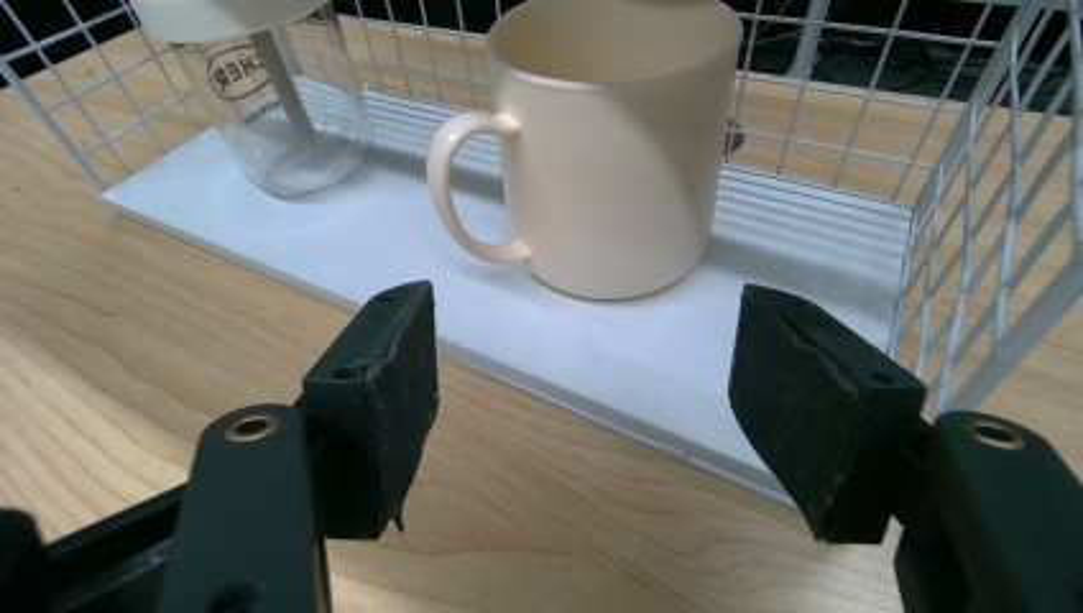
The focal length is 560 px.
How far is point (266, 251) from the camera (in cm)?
26.1
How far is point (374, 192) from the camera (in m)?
0.284
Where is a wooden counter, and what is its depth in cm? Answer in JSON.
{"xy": [154, 346], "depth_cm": 24.9}
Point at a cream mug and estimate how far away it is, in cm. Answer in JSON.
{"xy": [614, 146], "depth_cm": 16.9}
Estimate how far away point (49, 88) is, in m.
0.446
